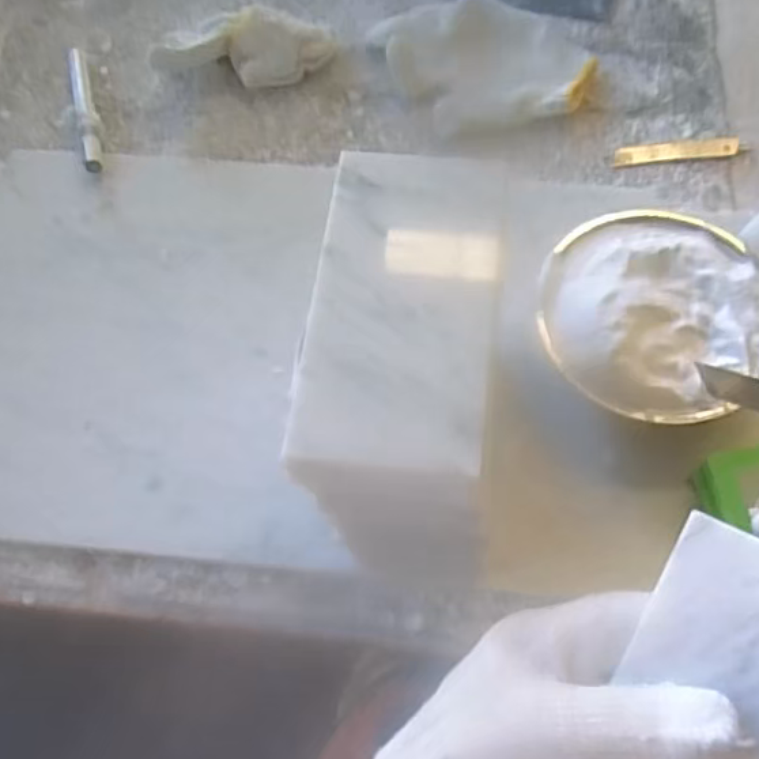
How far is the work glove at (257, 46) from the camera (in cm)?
60.0
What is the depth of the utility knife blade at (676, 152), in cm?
57.6
